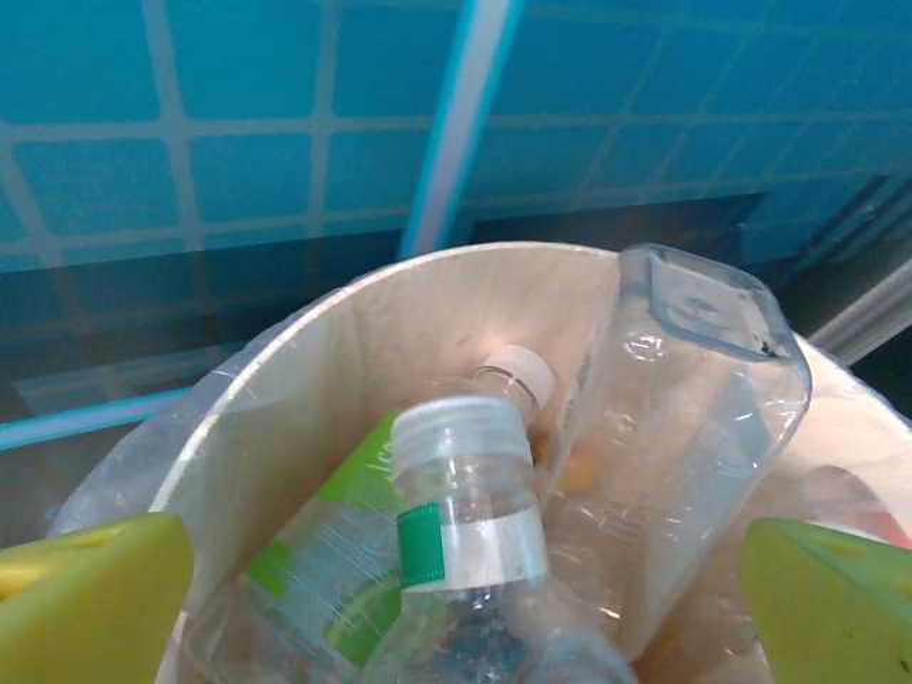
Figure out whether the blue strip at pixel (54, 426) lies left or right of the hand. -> Left.
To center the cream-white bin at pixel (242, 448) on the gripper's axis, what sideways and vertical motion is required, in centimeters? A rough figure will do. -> 6 cm to the left, then 3 cm down.
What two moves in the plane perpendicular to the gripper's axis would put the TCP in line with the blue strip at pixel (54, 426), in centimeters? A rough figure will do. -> 16 cm to the left, then 6 cm down.
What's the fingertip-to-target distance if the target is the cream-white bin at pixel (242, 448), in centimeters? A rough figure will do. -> 9 cm.
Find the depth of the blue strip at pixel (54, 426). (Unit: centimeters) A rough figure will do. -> 22 cm.
